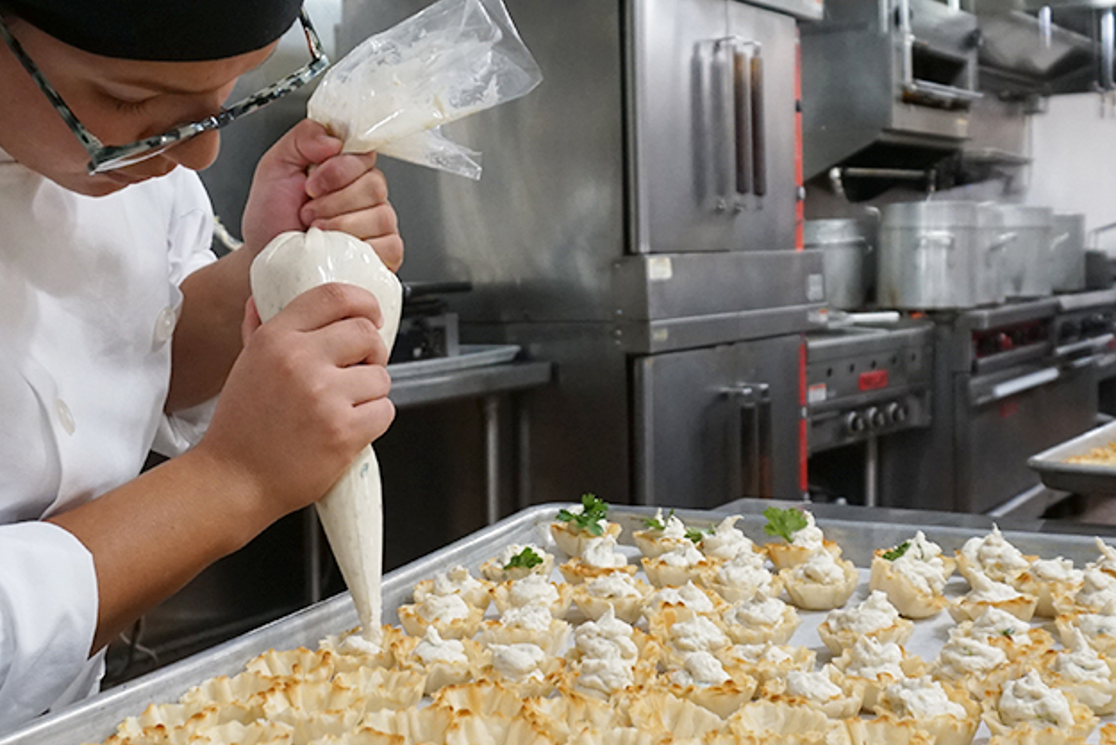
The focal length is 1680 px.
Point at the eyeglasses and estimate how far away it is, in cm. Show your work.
Position in the image: (175, 133)
Edge pixels: (56, 106), (329, 63)
Apparent size = √((329 - 56)² + (106 - 63)²) = 276 px
Real size ≈ 14.5 cm
Distance from the camera = focal length · real size / apparent size = 1680 · 14.5 / 276 = 88.3 cm
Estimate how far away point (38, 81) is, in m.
0.87
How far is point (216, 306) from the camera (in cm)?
119.1
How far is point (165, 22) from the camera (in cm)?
83.0
